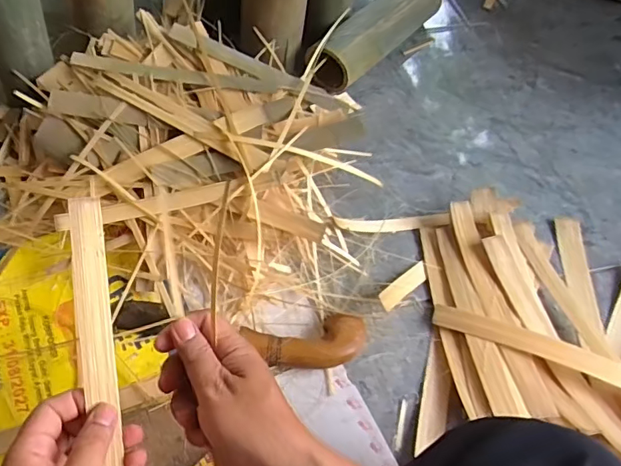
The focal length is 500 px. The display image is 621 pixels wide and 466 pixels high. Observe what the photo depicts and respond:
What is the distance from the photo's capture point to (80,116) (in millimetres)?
614

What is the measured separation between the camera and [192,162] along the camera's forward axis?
0.615 m

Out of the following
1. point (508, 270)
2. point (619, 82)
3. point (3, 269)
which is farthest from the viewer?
point (619, 82)

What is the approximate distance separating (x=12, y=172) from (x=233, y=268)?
1.126ft

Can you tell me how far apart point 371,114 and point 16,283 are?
0.577 metres

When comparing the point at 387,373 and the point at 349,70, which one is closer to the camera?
the point at 387,373

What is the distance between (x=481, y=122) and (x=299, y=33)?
319 mm

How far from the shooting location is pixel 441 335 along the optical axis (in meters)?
0.633

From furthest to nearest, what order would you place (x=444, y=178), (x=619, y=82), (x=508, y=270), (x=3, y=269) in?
(x=619, y=82) → (x=444, y=178) → (x=508, y=270) → (x=3, y=269)

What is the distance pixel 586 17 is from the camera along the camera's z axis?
3.407 ft

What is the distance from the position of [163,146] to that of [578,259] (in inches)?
22.05

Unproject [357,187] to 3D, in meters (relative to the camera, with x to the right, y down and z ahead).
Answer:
(0.062, -0.065, 0.730)

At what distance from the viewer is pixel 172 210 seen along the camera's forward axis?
601mm

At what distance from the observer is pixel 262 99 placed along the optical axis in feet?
2.259

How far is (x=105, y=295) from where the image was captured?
35.4 cm

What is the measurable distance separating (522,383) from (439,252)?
17.6cm

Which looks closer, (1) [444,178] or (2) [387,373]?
(2) [387,373]

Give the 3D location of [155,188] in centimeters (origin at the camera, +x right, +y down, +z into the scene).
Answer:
(-19.3, -5.5, 60.4)

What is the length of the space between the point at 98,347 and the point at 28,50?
490mm

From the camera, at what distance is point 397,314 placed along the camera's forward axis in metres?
0.647

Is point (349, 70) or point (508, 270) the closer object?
point (508, 270)

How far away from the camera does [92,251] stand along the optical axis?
35.0cm

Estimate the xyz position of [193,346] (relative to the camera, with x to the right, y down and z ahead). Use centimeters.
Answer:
(-8.6, 8.3, 36.1)
